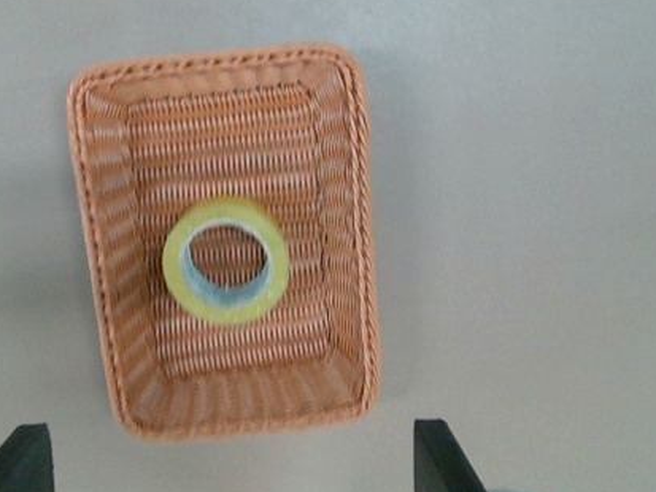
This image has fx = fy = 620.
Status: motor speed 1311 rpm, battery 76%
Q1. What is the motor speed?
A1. The motor speed is 1311 rpm.

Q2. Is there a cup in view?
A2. No, there's no cup.

Q3. what is distance of the point at (586, 205) to the camera
Reply in plain English.
A3. From the viewpoint of this photo, the point at (586, 205) is 60.8 centimeters away.

Q4. I'd like the distance from the camera to the point at (466, 286). Reply in plain English.
A4. The point at (466, 286) appears at a camera distance of 62.0 centimeters.

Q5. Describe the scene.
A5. A rectangular, orange-brown woven basket sits on a plain light grey surface. Inside it lies a yellow ring that looks like a roll of tape. Two dark gripper fingers show at the bottom edge of the photo.

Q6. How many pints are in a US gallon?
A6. Eight pints.

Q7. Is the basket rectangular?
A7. Yes, with rounded corners.

